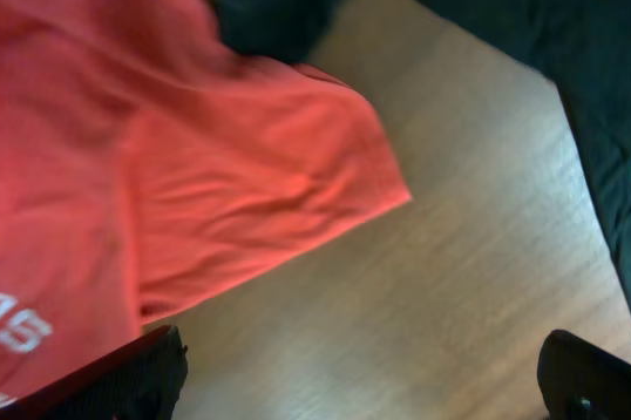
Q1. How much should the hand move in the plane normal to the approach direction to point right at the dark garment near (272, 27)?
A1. You'd move 2.1 in left and 3.0 in up.

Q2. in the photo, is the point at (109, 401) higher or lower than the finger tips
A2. The point at (109, 401) is lower in the photo.

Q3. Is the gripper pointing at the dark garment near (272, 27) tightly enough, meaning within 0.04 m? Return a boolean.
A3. false

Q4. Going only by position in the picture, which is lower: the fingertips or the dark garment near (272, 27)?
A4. The fingertips are lower in the picture.

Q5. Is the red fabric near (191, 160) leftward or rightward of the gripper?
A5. It's left for the red fabric near (191, 160).

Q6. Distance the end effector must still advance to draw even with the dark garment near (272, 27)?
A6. 6.9 in in the pointing direction.

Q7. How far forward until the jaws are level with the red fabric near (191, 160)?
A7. Close to 7.0 in.

